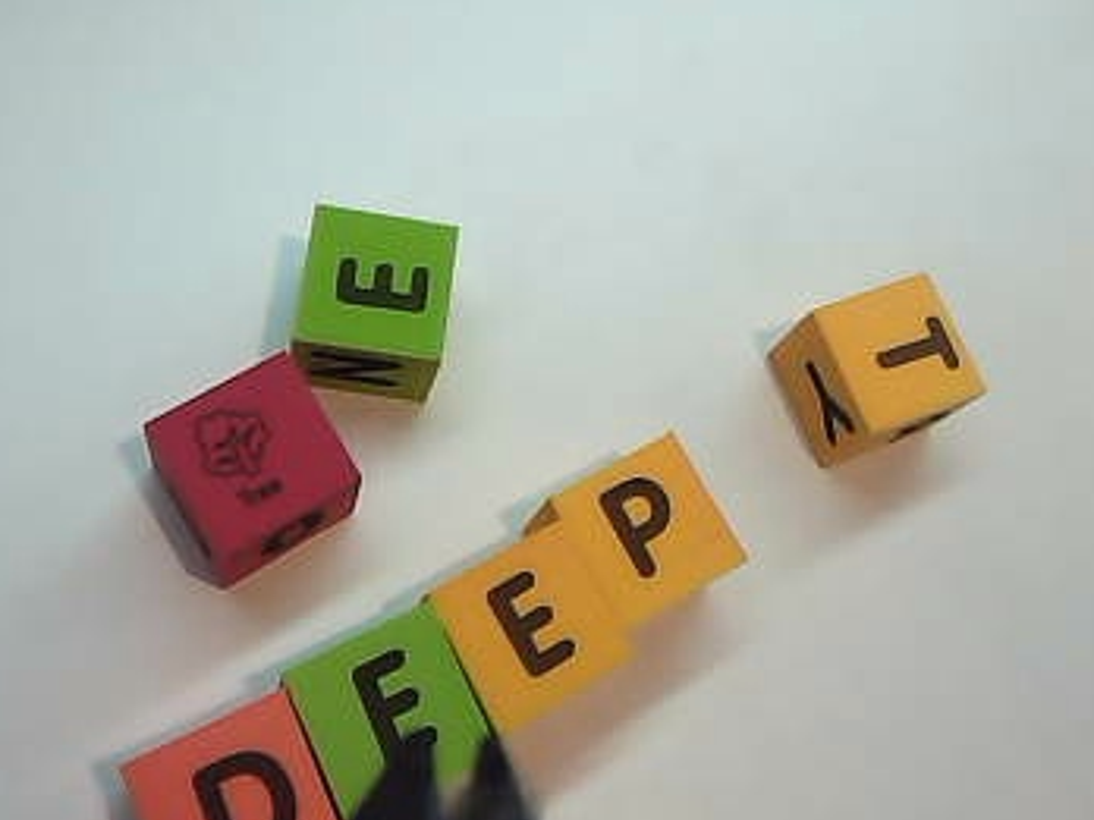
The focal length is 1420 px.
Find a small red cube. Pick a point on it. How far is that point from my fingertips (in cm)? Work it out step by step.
Where the fingertips would meet: pixel (450, 792), depth ≈ 9.5 cm
Small red cube: pixel (253, 463), depth ≈ 45.3 cm
Forward = object depth - fingertip depth = 45.3 - 9.5 = 35.8 cm
Right of the fingertips ≈ -9.8 cm
Down from the fingertips ≈ 3.9 cm
Total distance = √(forward² + right² + down²) = √(35.8² + (-9.8)² + 3.9²) = 37.3 cm
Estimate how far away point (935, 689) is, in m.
0.52
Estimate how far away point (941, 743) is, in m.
0.52
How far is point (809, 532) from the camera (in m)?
0.54
